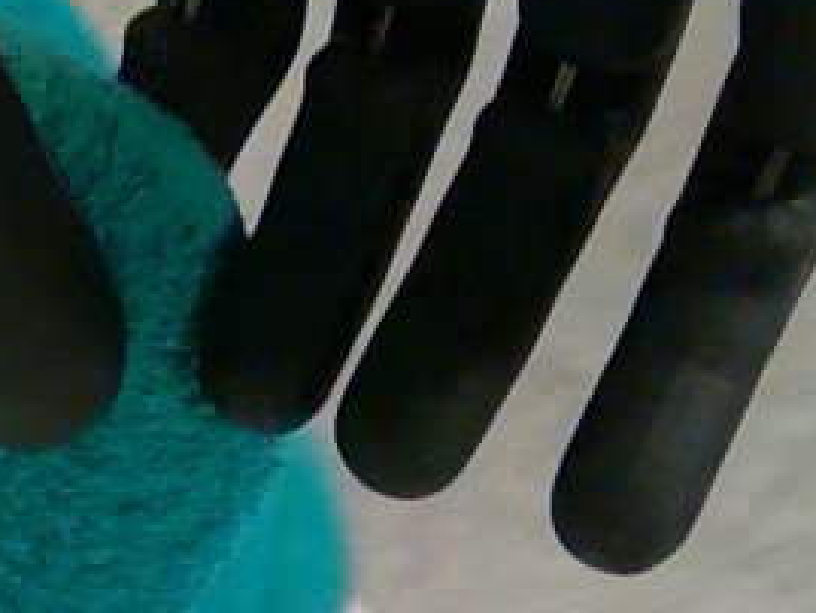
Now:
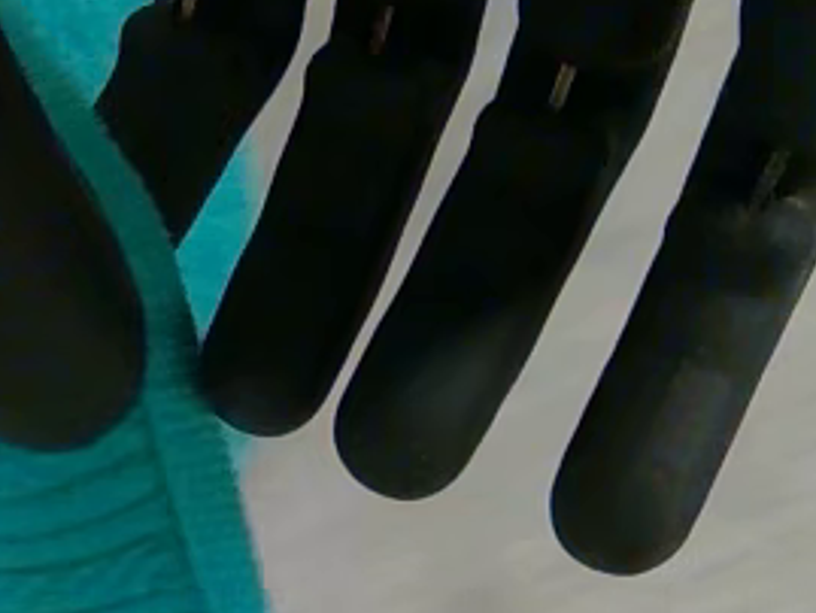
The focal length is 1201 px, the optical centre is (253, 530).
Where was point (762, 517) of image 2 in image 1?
out of view
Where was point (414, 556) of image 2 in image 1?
out of view
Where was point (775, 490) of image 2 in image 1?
out of view
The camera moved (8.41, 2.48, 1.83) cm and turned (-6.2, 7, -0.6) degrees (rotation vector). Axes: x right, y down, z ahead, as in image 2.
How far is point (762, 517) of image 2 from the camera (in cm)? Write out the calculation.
In image 1: out of view, so can't triangulate
Depth by eye ≈ 53.2 cm
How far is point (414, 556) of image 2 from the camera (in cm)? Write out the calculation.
In image 1: out of view, so can't triangulate
Depth by eye ≈ 57.3 cm
